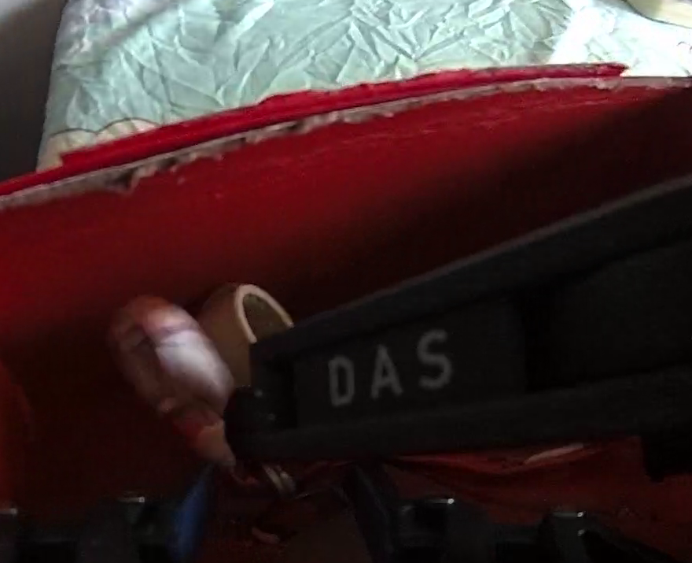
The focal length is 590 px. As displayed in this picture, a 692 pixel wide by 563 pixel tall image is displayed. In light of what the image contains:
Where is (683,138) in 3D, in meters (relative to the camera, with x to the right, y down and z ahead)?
(0.143, -0.063, 0.214)

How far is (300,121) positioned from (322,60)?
0.253m

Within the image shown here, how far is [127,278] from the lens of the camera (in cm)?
16.8

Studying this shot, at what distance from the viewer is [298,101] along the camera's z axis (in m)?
0.152

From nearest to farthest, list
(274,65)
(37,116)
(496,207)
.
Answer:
1. (496,207)
2. (274,65)
3. (37,116)

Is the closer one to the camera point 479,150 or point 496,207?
point 479,150

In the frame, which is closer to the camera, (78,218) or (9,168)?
(78,218)

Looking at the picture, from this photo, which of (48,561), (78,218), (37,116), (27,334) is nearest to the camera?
(48,561)

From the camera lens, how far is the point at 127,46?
1.193 ft

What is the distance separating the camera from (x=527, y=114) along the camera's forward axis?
17.7cm

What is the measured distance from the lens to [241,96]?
13.60 inches

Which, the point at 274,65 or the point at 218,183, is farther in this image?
the point at 274,65

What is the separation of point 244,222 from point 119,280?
4.2 centimetres

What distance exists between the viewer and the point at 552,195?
0.732 feet

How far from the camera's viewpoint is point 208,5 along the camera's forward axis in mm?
401

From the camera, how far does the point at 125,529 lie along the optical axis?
84mm

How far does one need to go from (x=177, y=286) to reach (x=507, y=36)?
361 millimetres

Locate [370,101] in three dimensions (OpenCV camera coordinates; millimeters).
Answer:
(7, -48, 152)

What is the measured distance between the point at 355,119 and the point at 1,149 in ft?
1.821

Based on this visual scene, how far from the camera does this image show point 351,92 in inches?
6.09

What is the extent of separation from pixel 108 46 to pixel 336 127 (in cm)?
29.4

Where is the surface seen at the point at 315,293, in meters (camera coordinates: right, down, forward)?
(-0.011, 0.004, 0.217)

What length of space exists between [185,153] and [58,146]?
0.732 ft
